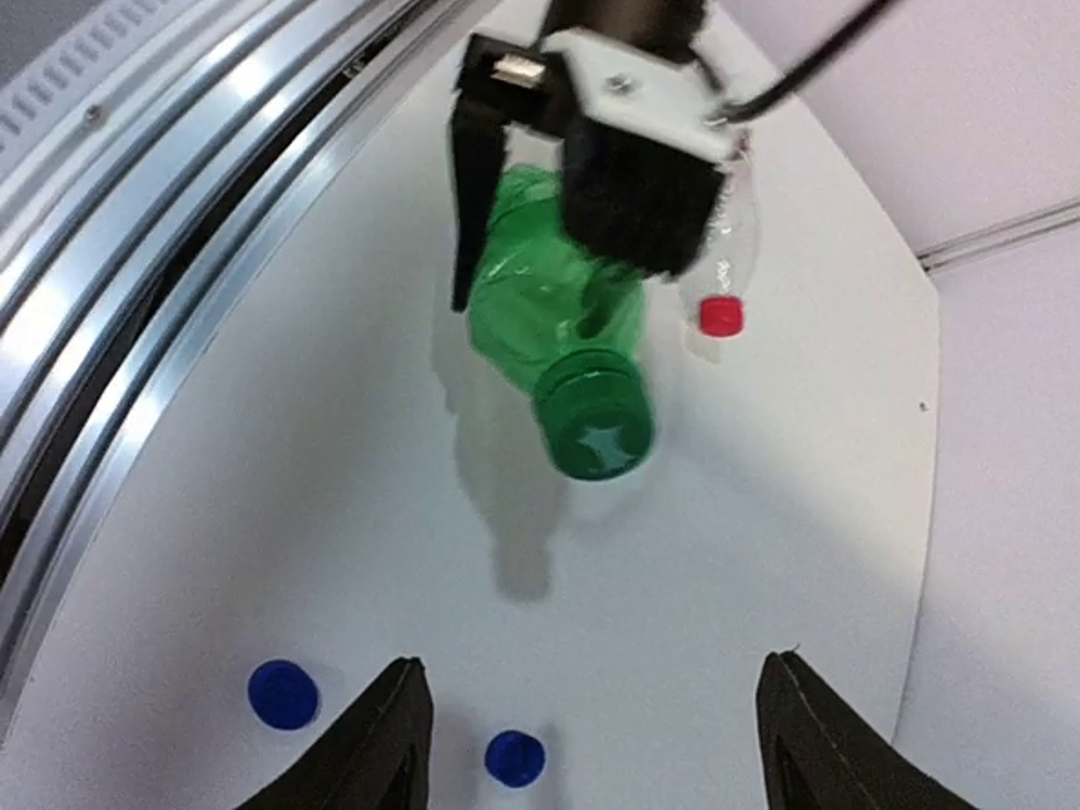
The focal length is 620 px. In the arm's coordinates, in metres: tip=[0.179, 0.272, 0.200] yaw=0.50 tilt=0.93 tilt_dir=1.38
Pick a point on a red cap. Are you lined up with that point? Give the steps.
Red cap: pixel (721, 314)
Where the gripper would land if lowered straight down: (299, 578)
Error right in the image ≈ 0.247 m
Error up in the image ≈ 0.156 m
Image right, in the arm's axes = (cos(yaw), sin(yaw)) = (cos(0.50), sin(0.50)) = (0.878, 0.479)
Image up, in the arm's axes = (-sin(yaw), cos(yaw)) = (-0.479, 0.878)
Move = error right * image right + error up * image up = 0.247 * (0.878, 0.479) + 0.156 * (-0.479, 0.878) = (0.142, 0.255) m
Target = tip + move = (0.179, 0.272) + (0.142, 0.255) = (0.321, 0.527) m
Length of the move = sqrt(0.142^2 + 0.255^2) = 0.292 m
Lined up (within 0.02 m)? 0.292 >= 0.02, so no
